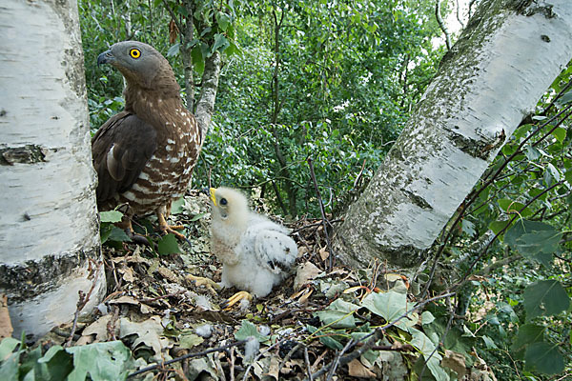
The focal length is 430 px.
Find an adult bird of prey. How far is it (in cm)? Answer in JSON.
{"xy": [145, 138], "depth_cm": 85.3}
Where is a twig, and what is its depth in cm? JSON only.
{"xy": [185, 357], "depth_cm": 47.0}
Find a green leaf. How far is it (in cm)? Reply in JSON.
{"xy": [534, 240], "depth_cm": 49.5}
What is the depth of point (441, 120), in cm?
65.0
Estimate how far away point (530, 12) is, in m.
0.606
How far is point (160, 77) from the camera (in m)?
0.897
